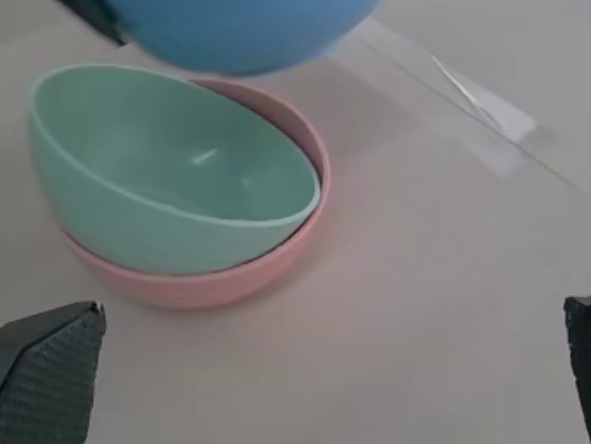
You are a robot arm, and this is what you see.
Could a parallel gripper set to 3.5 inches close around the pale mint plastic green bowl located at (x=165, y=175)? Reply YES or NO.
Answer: NO
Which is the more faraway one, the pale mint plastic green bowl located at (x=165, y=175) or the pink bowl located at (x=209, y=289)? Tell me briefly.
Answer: The pale mint plastic green bowl is the more distant one.
